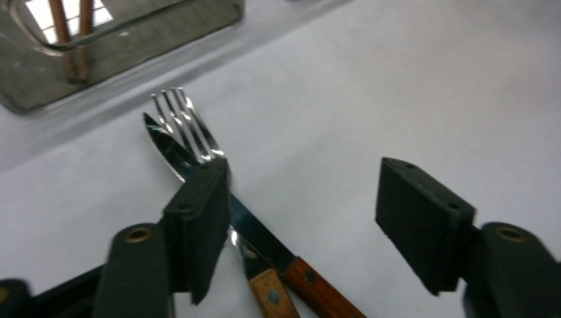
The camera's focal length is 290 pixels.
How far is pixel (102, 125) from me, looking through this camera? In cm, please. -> Its depth is about 15.6cm.
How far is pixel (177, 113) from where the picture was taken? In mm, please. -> 165mm.
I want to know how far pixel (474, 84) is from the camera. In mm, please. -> It's 207mm away.
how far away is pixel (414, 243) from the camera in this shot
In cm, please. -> Looks like 8.0cm.
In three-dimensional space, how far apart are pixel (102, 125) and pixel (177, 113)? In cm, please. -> Roughly 4.0cm.
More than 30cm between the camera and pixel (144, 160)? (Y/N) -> N
